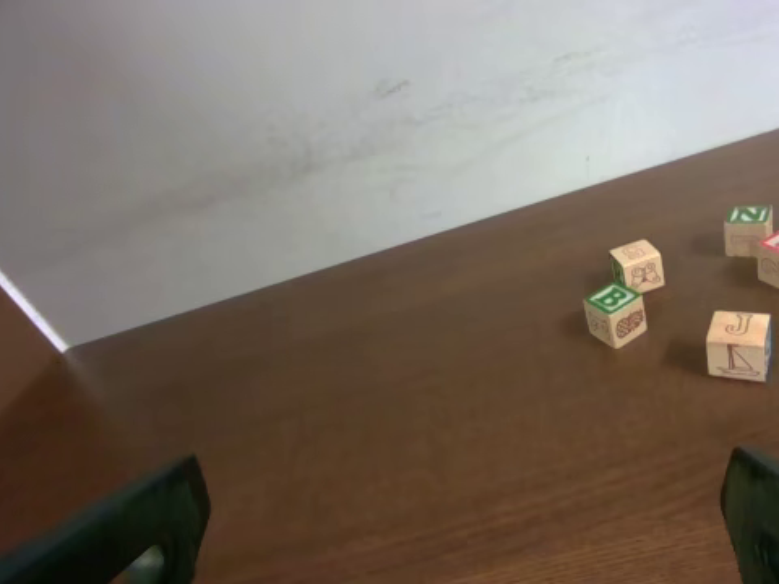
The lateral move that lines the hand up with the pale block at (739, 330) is 0.157 metres right.
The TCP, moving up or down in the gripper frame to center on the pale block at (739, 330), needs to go 0.081 metres down.
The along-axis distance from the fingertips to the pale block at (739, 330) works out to 0.193 metres.
